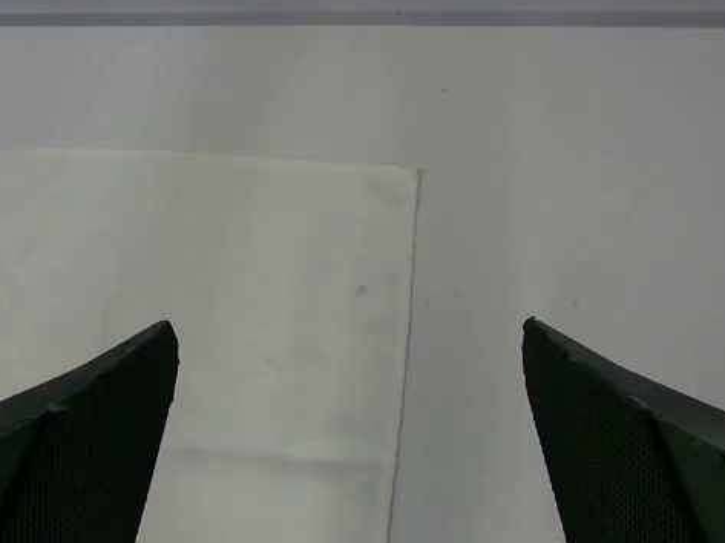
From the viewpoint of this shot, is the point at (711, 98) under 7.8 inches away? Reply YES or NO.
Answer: NO
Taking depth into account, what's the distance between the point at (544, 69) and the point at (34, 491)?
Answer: 20.6 inches
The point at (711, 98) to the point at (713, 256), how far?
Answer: 5.7 inches
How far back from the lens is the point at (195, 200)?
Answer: 20.0 inches
